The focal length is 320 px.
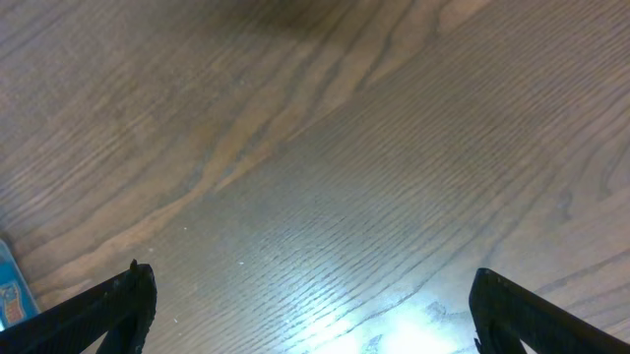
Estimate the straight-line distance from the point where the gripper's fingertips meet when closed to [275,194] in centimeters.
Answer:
17.6

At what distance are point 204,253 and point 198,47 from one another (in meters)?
0.172

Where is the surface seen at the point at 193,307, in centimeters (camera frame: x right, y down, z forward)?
(-10.5, 11.7, 28.2)

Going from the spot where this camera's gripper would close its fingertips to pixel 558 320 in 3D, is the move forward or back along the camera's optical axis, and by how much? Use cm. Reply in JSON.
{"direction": "back", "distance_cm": 3.0}

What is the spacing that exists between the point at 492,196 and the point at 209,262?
0.244m

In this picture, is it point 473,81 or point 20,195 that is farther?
point 20,195

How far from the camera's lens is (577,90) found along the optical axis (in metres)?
0.246

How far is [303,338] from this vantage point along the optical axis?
28.0 cm

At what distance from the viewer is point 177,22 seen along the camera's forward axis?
25.6 cm

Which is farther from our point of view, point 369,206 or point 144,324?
point 369,206

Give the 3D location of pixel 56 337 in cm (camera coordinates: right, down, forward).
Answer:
(-4.9, 3.1, 6.0)

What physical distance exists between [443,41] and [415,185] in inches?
4.51

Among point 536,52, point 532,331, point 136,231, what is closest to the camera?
point 532,331

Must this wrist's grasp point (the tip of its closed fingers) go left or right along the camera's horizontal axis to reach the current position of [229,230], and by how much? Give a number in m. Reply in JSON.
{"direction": "left", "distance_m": 0.070}

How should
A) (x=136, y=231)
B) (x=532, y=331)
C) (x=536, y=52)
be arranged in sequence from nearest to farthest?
1. (x=532, y=331)
2. (x=536, y=52)
3. (x=136, y=231)

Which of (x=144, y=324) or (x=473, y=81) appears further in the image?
(x=473, y=81)

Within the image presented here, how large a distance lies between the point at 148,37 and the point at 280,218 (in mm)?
184

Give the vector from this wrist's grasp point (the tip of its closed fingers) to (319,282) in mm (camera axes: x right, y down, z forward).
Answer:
(6, 57, 179)

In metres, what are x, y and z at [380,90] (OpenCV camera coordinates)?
(0.054, -0.067, 0.254)

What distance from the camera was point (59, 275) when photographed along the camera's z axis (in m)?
0.285

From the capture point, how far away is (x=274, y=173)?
265 millimetres

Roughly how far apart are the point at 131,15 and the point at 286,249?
0.758 ft

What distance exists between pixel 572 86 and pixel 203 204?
1.020ft

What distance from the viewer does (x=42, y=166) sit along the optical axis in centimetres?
27.5

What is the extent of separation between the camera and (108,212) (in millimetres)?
276

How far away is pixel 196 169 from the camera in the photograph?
0.268m

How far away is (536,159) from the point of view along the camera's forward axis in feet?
0.832
